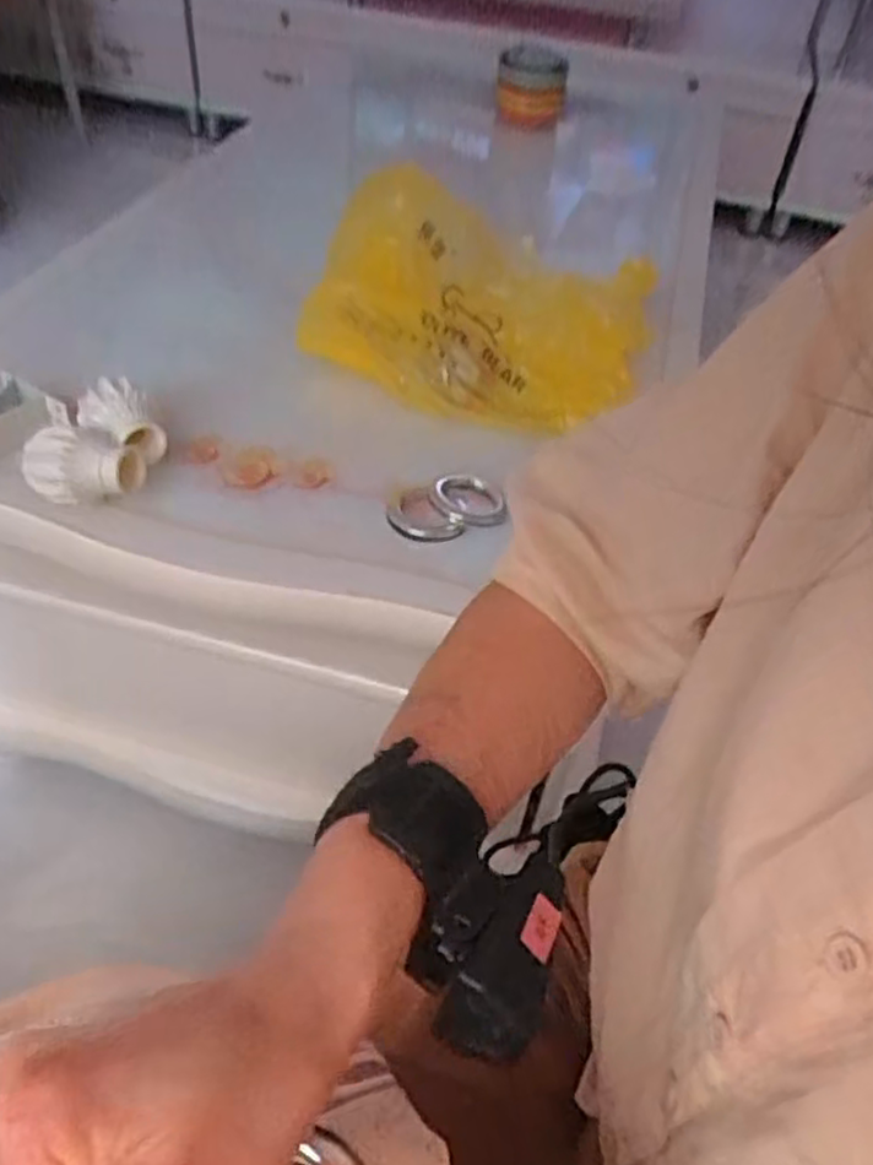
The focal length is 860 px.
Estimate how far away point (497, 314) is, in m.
0.75
